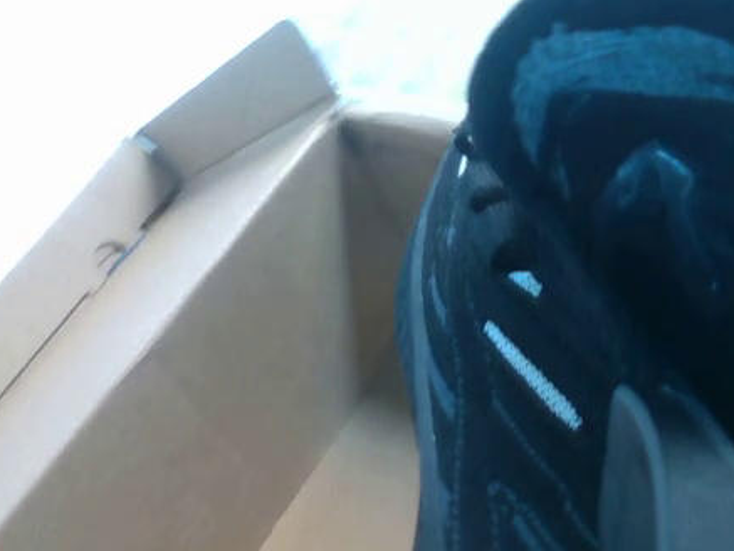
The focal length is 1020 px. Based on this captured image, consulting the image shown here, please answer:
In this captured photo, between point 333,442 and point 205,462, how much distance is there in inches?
3.04

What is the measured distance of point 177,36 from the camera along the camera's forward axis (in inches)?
23.28

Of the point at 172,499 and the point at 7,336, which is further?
the point at 7,336

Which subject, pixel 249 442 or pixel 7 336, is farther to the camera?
pixel 7 336

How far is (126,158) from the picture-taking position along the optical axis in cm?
57.3

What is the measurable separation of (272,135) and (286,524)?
0.576 feet

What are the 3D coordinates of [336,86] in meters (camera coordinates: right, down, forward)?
(-0.012, -0.078, 0.418)

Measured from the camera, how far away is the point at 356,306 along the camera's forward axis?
45.3cm

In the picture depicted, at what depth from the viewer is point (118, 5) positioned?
0.558 meters

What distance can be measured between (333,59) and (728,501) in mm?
622

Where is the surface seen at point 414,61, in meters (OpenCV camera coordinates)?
(0.030, -0.136, 0.645)

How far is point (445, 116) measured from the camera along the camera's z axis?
0.384m

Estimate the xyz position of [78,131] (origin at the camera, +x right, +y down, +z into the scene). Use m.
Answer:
(-0.158, -0.079, 0.554)

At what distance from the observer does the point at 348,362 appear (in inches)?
17.99

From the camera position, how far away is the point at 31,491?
0.345m

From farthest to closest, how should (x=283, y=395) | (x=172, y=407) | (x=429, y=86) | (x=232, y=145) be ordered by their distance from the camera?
(x=429, y=86) → (x=232, y=145) → (x=283, y=395) → (x=172, y=407)

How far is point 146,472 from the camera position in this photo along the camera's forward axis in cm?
38.1

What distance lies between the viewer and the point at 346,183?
1.402 feet

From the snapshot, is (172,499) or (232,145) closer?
(172,499)

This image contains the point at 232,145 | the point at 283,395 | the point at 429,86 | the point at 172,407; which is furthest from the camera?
the point at 429,86

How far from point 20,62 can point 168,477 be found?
0.251 m

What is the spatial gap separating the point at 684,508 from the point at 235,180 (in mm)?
397
